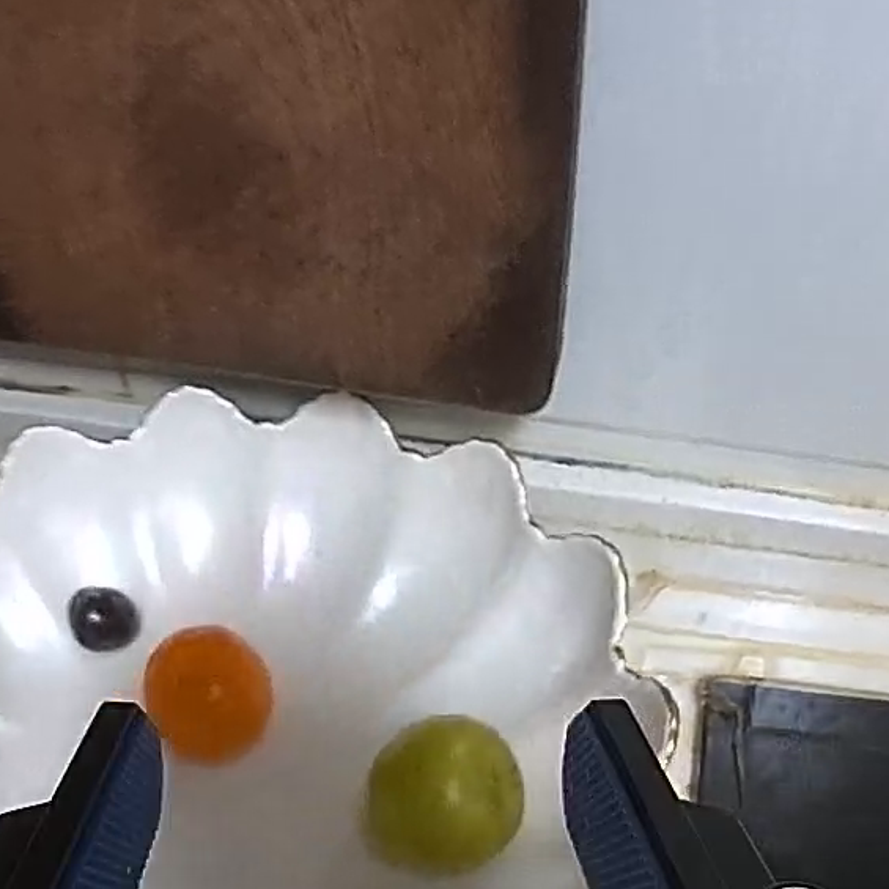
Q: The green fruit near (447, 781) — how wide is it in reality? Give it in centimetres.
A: 4.7 centimetres
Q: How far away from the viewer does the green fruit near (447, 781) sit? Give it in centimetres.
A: 26.8 centimetres
